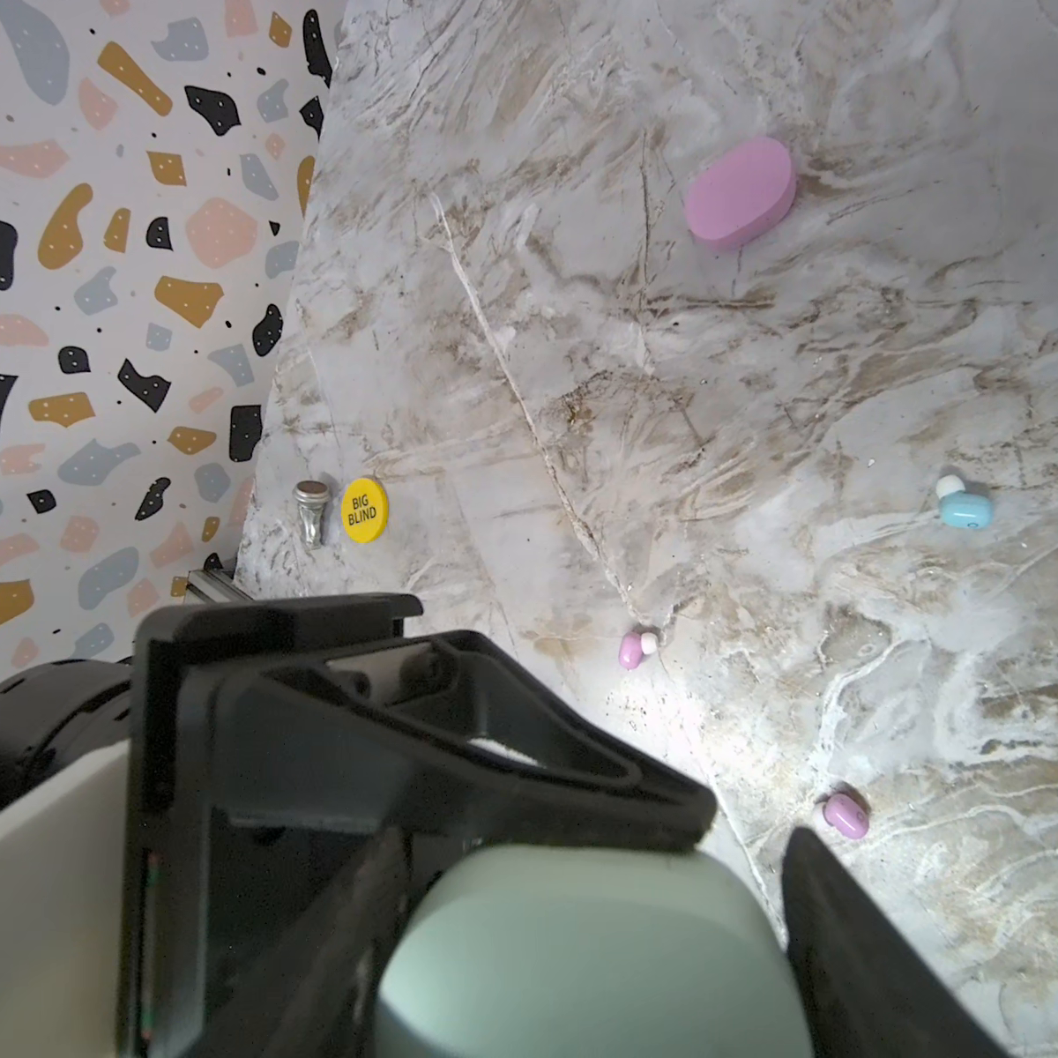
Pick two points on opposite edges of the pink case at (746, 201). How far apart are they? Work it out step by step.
Real span ~ 4.6 cm
Edges: (717, 161), (768, 230)
Span in the image = sqrt((768 - 717)**2 + (230 - 161)**2) = 86 px
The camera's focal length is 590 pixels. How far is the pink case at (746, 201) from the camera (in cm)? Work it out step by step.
Distance from the camera = focal length * real span / span in the image = 590 * 4.6 / 86 = 31.6 cm
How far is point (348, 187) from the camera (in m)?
0.505
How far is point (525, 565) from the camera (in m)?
0.416
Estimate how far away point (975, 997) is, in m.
0.287
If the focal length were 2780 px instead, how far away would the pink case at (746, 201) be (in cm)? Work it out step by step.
Distance from the camera = focal length * real span / span in the image = 2780 * 4.6 / 86 = 148.7 cm
